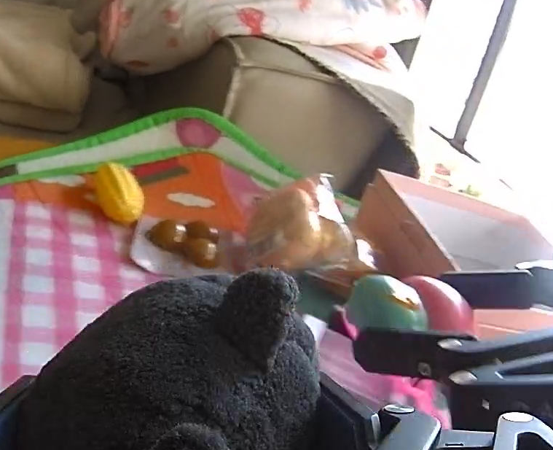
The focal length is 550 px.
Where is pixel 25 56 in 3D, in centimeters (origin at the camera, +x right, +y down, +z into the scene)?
(-29.2, -20.7, 58.3)

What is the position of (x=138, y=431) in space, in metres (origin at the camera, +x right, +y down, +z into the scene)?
(-0.023, 0.036, 0.088)

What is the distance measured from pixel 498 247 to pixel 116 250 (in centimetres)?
40.6

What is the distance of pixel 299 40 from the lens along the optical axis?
1.954 feet

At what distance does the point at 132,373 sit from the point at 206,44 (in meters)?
0.53

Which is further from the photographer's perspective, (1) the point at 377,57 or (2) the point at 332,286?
(1) the point at 377,57

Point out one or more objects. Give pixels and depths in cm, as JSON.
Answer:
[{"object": "pink-orange open box", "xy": [446, 222], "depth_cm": 52.8}, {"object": "checked play mat", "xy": [38, 280], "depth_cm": 29.4}, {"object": "black plush toy", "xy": [176, 389], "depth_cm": 9.4}]

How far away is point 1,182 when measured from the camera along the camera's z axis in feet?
1.23

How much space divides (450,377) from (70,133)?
25.07 inches

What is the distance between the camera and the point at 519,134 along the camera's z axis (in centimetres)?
263.5

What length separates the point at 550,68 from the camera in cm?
244.2

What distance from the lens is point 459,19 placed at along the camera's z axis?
2958 millimetres

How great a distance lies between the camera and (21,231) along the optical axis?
327 mm

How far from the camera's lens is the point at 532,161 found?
2.56 m

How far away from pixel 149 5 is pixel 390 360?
0.53 m

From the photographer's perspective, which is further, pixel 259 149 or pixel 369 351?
pixel 259 149

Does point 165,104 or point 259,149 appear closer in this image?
point 259,149

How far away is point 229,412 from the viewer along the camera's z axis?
3.80 inches
